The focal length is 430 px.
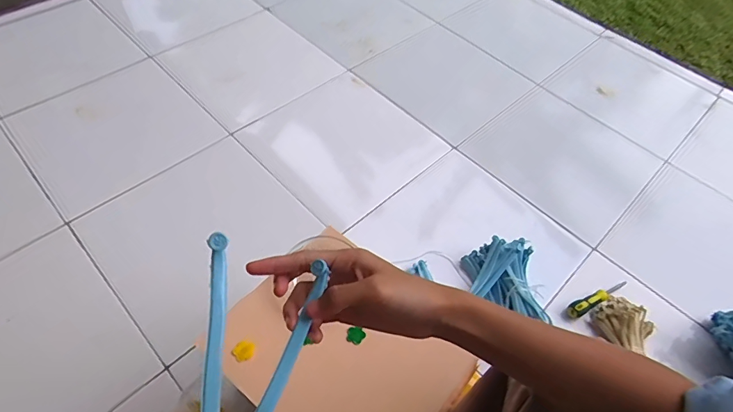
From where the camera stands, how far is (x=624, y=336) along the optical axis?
0.765 metres

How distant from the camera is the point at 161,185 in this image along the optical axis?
0.925 meters

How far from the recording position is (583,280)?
89.5cm

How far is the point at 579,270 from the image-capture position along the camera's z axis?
0.896 meters

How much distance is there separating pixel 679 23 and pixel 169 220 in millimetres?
2140

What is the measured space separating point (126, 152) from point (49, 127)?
21.3 cm

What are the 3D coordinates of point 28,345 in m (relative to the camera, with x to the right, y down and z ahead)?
(-0.626, 0.258, 0.791)

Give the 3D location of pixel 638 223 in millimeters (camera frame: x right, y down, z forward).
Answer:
(787, 51, 1237)

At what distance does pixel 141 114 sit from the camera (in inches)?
41.71

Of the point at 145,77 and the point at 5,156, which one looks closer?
the point at 5,156

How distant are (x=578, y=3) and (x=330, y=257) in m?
2.110

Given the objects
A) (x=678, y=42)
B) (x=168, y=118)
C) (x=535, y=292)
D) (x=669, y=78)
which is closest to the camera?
(x=535, y=292)

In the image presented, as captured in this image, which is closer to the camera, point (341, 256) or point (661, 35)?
point (341, 256)

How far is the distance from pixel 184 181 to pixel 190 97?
28.5 centimetres

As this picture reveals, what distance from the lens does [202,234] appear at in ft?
3.046

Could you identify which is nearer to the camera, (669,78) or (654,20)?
(669,78)

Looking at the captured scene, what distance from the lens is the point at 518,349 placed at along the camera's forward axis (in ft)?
1.051

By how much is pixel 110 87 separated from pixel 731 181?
168.9cm

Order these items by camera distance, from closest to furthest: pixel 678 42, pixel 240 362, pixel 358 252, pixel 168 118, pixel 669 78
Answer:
pixel 358 252 → pixel 240 362 → pixel 168 118 → pixel 669 78 → pixel 678 42

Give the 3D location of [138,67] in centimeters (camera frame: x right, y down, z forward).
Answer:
(-60.6, -36.8, 113.4)

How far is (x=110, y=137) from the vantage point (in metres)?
1.026

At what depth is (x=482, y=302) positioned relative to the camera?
1.085ft

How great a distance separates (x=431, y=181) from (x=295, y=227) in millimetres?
424
